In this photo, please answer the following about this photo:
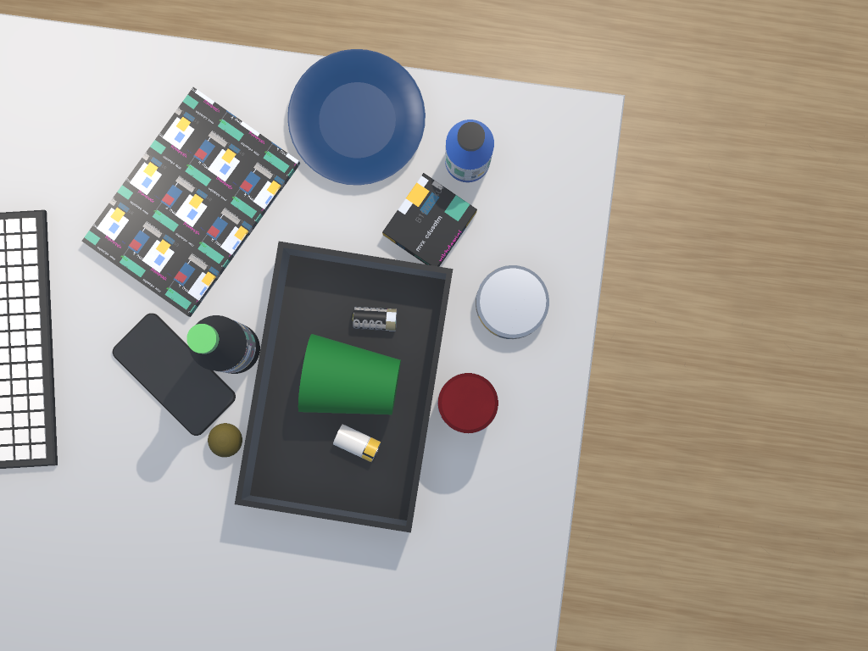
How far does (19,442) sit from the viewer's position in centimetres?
156.6

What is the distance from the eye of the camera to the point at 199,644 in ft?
5.149

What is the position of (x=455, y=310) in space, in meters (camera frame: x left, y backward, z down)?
(-0.026, -1.594, -0.018)

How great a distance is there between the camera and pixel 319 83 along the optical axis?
1.598 m

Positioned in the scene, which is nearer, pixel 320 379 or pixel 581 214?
pixel 320 379

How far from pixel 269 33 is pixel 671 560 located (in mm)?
1087

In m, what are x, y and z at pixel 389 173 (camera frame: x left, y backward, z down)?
(0.052, -1.582, -0.179)

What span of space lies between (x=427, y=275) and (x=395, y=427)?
0.182 m

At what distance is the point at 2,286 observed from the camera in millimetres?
1578

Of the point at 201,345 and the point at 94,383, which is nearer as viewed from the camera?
the point at 201,345

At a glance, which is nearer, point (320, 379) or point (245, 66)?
point (320, 379)

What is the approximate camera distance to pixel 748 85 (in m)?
2.226

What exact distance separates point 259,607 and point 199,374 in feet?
0.923

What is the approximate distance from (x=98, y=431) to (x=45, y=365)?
9.9cm

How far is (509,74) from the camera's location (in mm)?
2226

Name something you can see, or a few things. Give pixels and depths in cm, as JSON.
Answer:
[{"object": "bottle", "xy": [469, 150], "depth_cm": 146.8}, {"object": "can", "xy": [512, 302], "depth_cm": 156.0}]

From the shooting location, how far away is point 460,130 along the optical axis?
1461mm

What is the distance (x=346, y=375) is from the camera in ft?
4.929
